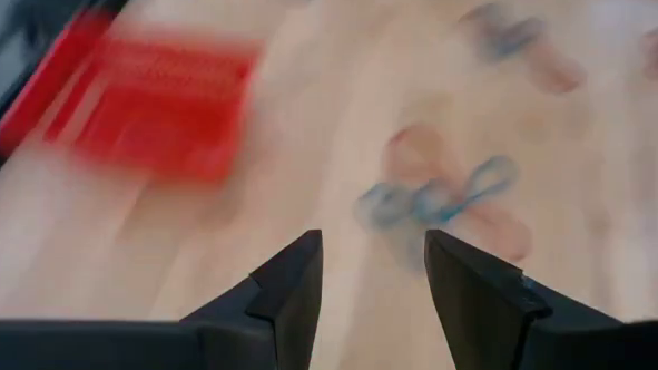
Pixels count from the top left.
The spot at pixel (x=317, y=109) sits 33.7 cm from the camera.
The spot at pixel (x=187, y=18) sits 37.7 cm from the camera.
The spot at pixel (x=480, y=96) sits 35.6 cm from the camera.
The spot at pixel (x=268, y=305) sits 6.3 cm from the camera.
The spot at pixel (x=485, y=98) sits 35.5 cm from the camera.
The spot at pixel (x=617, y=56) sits 39.3 cm from the camera.
